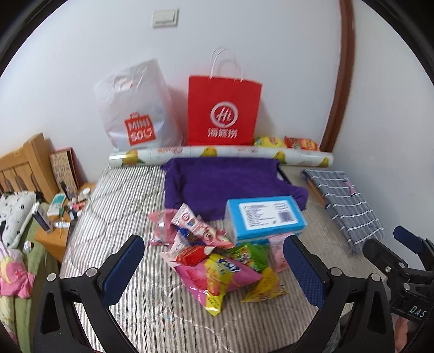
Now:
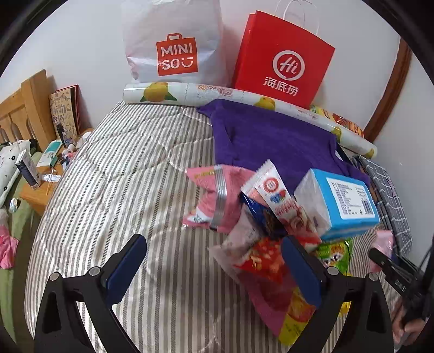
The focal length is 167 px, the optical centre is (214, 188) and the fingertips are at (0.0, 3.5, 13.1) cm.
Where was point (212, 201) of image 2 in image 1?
[158, 229]
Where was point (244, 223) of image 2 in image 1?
[176, 239]
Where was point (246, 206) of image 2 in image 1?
[178, 230]
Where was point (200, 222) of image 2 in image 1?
[156, 242]
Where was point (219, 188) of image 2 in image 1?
[159, 222]
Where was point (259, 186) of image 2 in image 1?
[180, 218]
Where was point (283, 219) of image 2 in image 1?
[198, 235]
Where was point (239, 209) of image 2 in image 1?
[175, 232]
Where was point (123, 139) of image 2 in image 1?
[113, 196]
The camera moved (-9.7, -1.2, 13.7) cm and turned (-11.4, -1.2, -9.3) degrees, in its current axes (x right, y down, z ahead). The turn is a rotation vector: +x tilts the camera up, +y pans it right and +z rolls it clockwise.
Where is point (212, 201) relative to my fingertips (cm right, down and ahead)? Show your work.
Same point in image 1: (158, 229)
Lens distortion: too large to triangulate
Estimated depth: about 15.5 cm
Right of the camera = (x - centre x) * depth / focal length = (212 - 214) * 15.5 / 167 = -0.2 cm
Down from the camera = (y - centre y) * depth / focal length = (201 - 188) * 15.5 / 167 = 1.2 cm
Offset = (right, down, depth) - fingertips = (-0.2, 1.2, 15.5) - (0.0, 3.5, 13.1) = (-0.2, -2.3, 2.4) cm
Is that point where the fingertips would close? no
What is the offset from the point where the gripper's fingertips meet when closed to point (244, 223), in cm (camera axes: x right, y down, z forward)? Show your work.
Same point in image 1: (176, 239)
Lens distortion: small
With the camera's turn undone = (176, 239) rotated by (11.4, 1.2, 9.3) degrees = (176, 198)
Disparity in x = 176 - 244 = -68 px
Pixels from centre = 176 - 214 = -38 px
Depth = (focal length * move right - pixels from centre * move ahead) / disparity = (167 * (-9.7) - (-38) * 13.7) / (-68) = (-1619.9 - (-520.6)) / (-68) = -1099.3 / (-68) = 16.2 cm
Right of the camera = (x - centre x) * depth / focal length = (244 - 214) * 16.2 / 167 = 2.9 cm
Down from the camera = (y - centre y) * depth / focal length = (223 - 188) * 16.2 / 167 = 3.4 cm
Offset = (right, down, depth) - fingertips = (2.9, 3.4, 16.2) - (0.0, 3.5, 13.1) = (2.9, -0.1, 3.1) cm
Is that point where the fingertips would close? no
